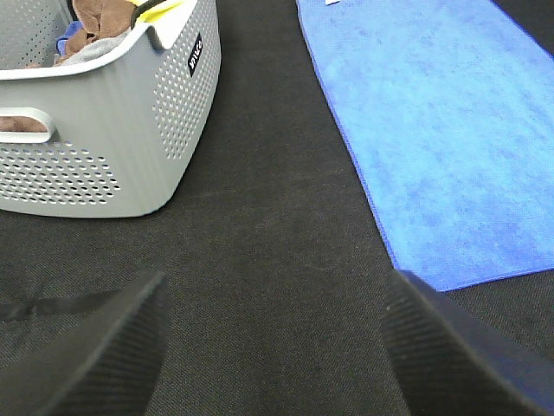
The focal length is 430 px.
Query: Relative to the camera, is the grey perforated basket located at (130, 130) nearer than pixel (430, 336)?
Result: no
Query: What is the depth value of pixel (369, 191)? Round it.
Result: 47 centimeters
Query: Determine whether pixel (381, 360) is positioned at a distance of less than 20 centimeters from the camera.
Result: no
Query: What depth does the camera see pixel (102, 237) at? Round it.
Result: 44 centimeters
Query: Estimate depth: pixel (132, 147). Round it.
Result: 39 centimeters
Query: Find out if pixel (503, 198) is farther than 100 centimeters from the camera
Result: no
